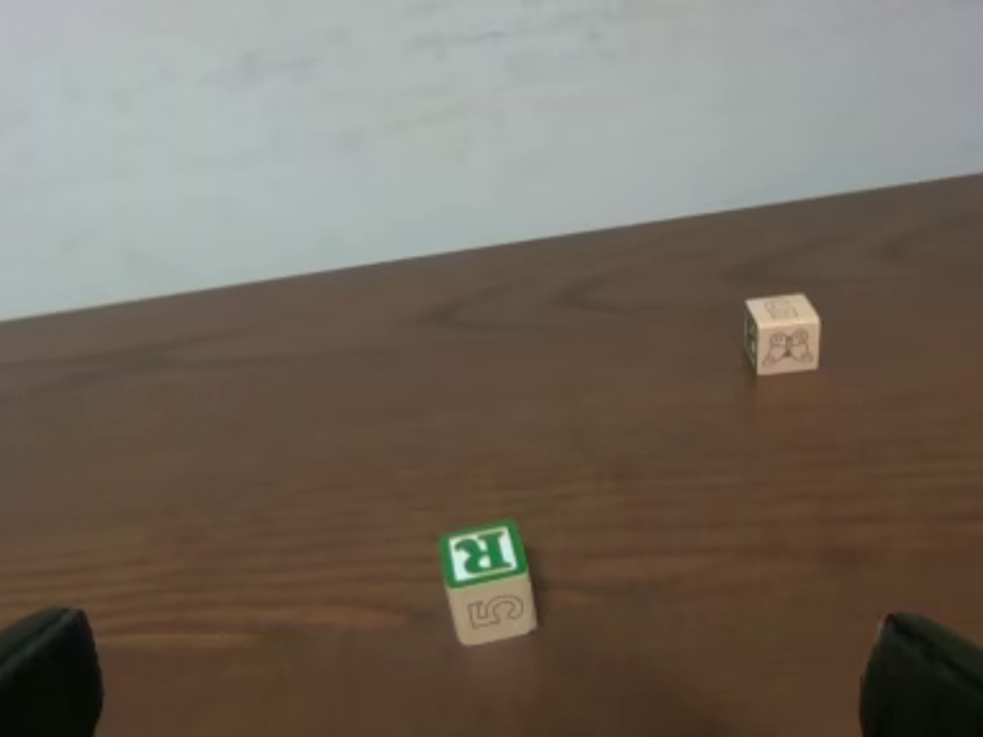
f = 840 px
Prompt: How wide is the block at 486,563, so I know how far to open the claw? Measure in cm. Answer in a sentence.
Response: The width across the block at 486,563 works out to 2.9 cm.

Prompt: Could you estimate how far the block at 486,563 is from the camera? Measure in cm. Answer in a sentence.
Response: The estimated depth of the block at 486,563 from the camera is 30.1 cm.

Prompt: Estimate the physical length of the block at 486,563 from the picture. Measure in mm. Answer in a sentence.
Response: In the real world, the longest dimension of the block at 486,563 is about 41 mm.

